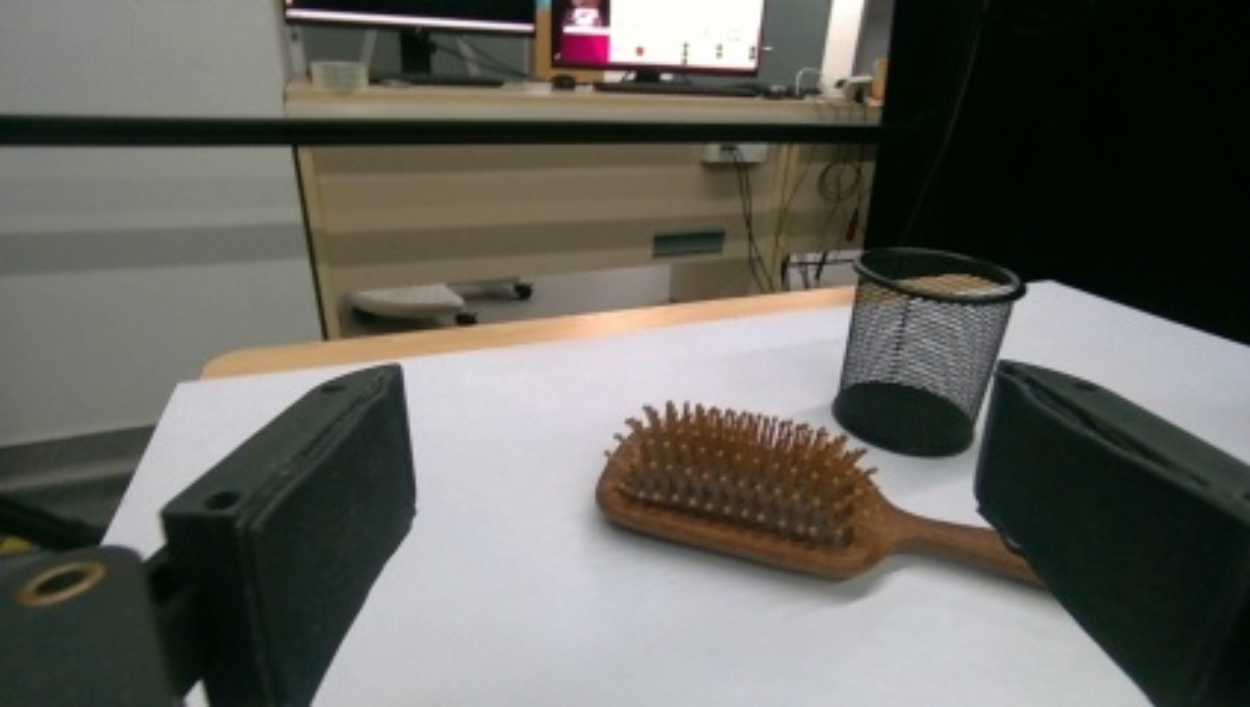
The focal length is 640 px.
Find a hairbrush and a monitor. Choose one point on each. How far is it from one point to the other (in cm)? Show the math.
Hairbrush: pixel (744, 484), depth ≈ 28.4 cm
Monitor: pixel (650, 36), depth ≈ 176.8 cm
Gap in the image plane ≈ 93.8 cm
Depth gap = 176.8 - 28.4 = 148.4 cm
Distance = √(gap in the image plane² + depth gap²) = √(93.8² + 148.4²) = 175.6 cm
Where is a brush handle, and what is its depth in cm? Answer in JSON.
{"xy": [965, 543], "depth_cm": 27.5}
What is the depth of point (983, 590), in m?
0.270
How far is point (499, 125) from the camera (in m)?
1.094
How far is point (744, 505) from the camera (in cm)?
27.9
